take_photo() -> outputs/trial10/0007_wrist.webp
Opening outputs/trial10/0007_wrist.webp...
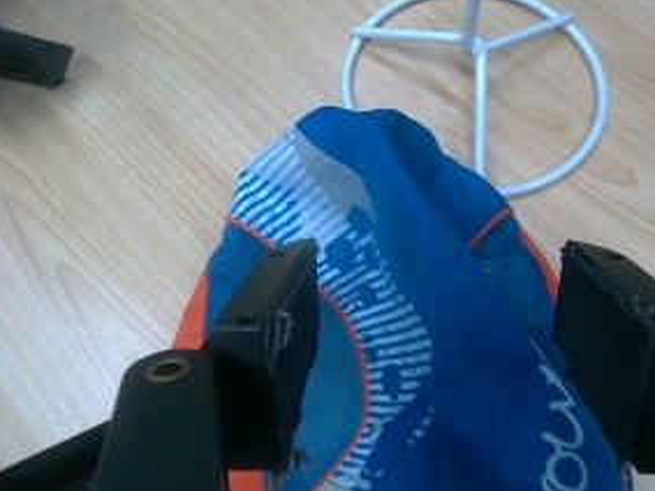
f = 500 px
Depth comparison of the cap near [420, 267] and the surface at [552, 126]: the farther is the surface at [552, 126].
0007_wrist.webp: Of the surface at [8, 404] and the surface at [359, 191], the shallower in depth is the surface at [359, 191].
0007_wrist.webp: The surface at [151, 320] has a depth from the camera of 9 inches.
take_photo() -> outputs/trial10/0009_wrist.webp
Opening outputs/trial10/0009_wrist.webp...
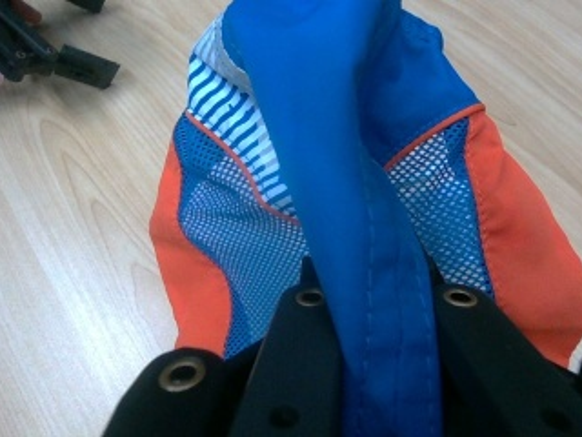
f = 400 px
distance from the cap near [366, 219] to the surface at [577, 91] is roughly 13 inches
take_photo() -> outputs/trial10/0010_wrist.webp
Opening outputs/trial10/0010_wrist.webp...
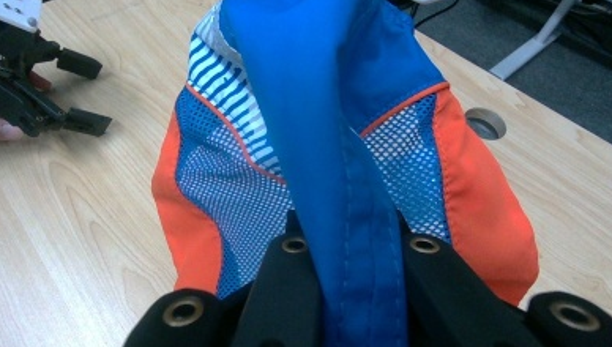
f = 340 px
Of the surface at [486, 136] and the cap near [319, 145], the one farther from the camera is the surface at [486, 136].
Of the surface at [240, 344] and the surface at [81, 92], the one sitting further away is the surface at [81, 92].
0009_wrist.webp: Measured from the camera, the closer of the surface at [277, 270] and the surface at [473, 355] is the surface at [473, 355].
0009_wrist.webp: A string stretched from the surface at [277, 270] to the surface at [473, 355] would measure 3 inches.
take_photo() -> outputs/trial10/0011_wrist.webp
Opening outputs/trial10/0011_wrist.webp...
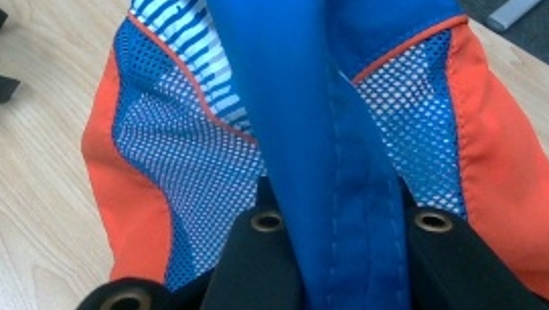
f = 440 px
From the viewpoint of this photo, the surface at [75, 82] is 16 inches away.
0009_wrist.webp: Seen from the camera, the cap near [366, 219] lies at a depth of 3 inches.
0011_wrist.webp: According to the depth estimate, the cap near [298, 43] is 3 inches from the camera.
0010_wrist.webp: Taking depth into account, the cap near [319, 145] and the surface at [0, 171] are 16 inches apart.
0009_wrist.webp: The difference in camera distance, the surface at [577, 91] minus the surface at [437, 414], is 10 inches.
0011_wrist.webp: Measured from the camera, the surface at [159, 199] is 5 inches away.
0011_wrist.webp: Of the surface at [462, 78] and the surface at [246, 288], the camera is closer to the surface at [246, 288].
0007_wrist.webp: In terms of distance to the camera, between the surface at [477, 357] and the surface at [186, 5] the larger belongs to the surface at [186, 5].
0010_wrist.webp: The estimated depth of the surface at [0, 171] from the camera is 13 inches.
